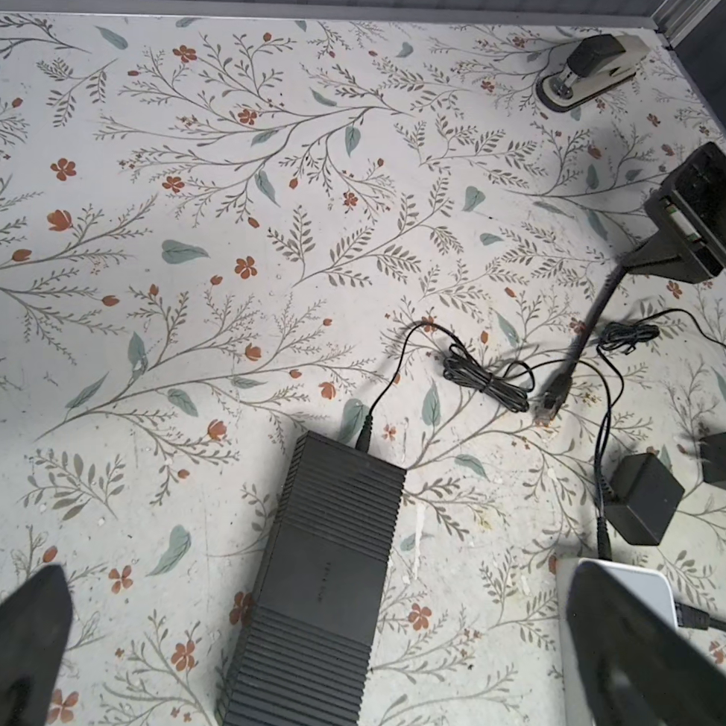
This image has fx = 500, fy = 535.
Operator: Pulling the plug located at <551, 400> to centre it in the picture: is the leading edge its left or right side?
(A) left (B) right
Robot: A
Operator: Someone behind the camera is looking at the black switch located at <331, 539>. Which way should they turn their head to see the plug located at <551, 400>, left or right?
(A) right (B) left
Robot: A
